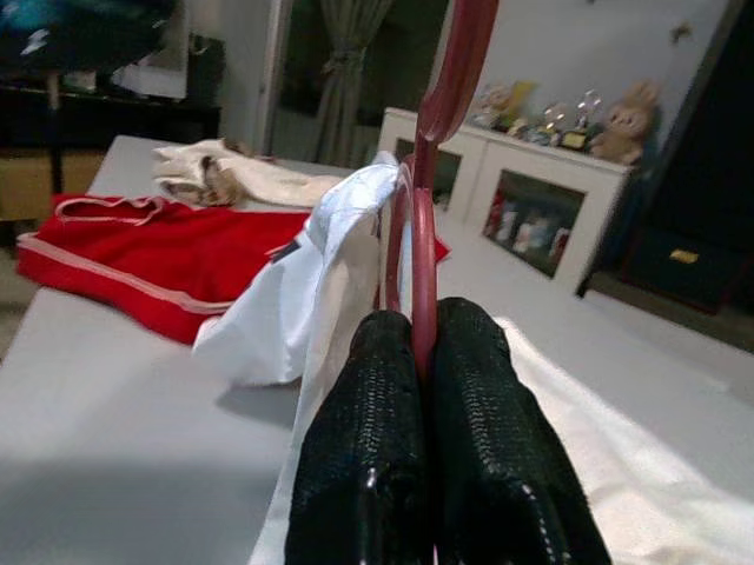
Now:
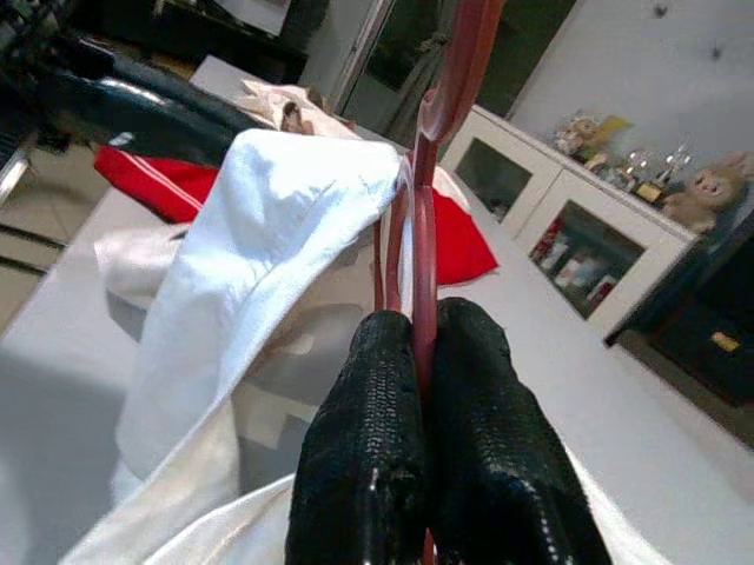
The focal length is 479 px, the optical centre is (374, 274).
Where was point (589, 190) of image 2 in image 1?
[518, 154]
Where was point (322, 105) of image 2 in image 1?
[240, 150]
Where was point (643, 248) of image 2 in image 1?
[584, 193]
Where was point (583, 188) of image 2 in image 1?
[512, 155]
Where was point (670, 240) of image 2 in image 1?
[606, 179]
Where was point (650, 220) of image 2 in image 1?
[582, 166]
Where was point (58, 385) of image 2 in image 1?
[18, 497]
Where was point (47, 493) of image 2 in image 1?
out of view
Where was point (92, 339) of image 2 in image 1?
[48, 440]
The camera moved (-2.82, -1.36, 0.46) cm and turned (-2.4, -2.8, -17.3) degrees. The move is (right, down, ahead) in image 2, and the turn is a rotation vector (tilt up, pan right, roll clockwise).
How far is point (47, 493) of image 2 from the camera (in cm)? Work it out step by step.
Same point in image 1: out of view, so can't triangulate
Estimated depth ~ 22.4 cm
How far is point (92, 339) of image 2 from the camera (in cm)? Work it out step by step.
Same point in image 1: (48, 440)
Lens distortion: small
With the camera's turn undone = (48, 440) rotated by (2.4, 2.8, 17.3) degrees = (54, 317)
Disparity in x = 54 - 92 = -38 px
Pixels from centre = 54 - 374 = -320 px
Depth = (focal length * move right - pixels from centre * move ahead) / disparity = (479 * (-2.82) - (-320) * 0.46) / (-38) = (-1350.78 - (-147.2)) / (-38) = -1203.58 / (-38) = 31.7 cm
